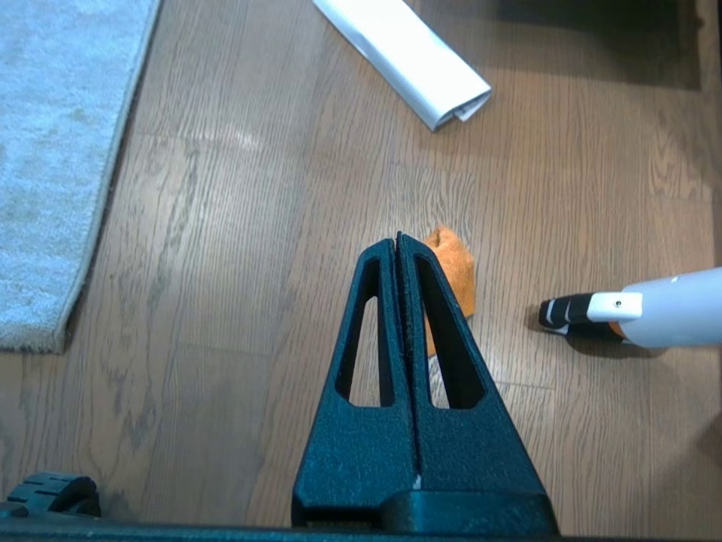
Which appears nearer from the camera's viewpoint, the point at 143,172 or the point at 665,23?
the point at 143,172

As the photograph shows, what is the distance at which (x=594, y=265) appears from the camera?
67.9 cm

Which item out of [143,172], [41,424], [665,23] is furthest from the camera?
[665,23]

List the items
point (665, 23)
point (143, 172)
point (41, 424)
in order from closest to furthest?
point (41, 424) < point (143, 172) < point (665, 23)

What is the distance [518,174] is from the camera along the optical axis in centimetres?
71.0

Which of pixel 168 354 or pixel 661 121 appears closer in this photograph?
pixel 168 354

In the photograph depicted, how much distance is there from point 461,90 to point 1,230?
0.67m

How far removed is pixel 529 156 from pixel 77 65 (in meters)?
0.69

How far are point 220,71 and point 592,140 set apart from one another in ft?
1.88

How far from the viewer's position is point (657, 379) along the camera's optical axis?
63.9cm

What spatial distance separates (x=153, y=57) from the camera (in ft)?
2.42

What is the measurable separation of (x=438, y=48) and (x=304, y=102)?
0.22 metres

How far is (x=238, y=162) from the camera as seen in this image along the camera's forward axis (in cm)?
69.8

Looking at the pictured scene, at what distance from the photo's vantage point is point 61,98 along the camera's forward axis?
70.8 centimetres

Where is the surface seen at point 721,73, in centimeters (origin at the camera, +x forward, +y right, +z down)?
(75.6, 56.3, -30.9)

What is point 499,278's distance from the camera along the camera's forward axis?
667 millimetres

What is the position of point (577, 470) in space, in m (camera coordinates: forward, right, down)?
(0.608, 0.272, 0.250)

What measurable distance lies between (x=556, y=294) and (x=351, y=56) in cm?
46.8

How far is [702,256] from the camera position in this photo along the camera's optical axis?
69.2 cm

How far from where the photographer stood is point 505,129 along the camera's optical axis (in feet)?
2.38

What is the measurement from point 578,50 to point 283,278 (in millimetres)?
590

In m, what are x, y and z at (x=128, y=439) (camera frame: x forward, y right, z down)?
(0.602, -0.294, 0.212)
